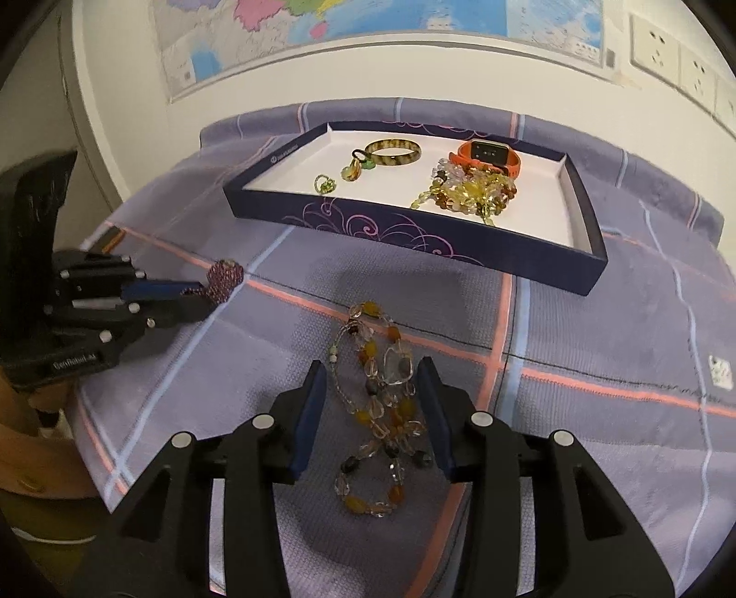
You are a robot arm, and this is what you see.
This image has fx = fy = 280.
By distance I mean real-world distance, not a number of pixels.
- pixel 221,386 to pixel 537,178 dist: 32.3 centimeters
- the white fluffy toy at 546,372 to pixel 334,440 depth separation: Not found
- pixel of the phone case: No phone case in view
